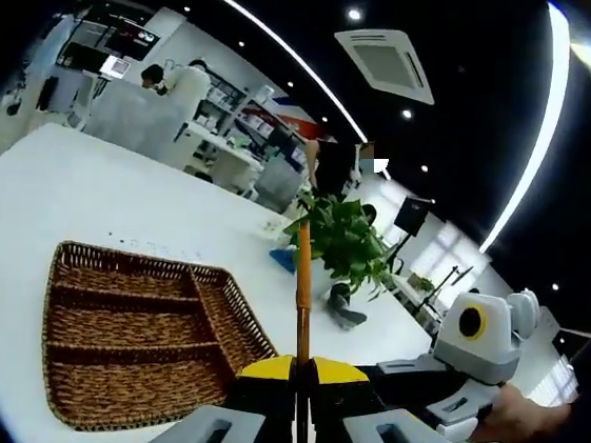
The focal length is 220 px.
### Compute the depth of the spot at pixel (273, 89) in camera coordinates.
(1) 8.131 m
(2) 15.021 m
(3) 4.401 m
(3) 4.401 m

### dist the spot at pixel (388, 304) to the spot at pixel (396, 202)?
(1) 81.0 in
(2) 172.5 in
(2) 172.5 in

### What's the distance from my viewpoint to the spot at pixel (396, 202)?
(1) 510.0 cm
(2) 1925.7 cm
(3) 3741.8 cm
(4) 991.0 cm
(1) 510.0 cm

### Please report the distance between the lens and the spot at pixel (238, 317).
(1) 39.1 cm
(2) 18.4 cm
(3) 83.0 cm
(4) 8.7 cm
(1) 39.1 cm

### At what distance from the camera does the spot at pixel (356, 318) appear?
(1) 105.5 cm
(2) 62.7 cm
(2) 62.7 cm

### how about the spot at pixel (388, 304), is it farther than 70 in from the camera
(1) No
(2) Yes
(1) No

